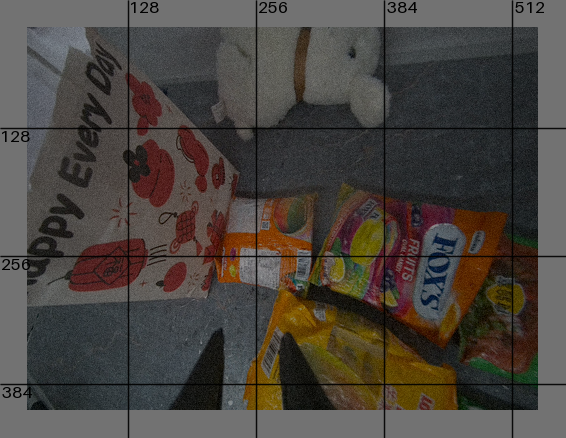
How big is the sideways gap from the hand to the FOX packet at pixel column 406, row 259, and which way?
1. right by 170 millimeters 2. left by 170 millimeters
1
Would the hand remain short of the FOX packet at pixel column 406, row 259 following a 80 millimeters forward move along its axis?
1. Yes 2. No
1
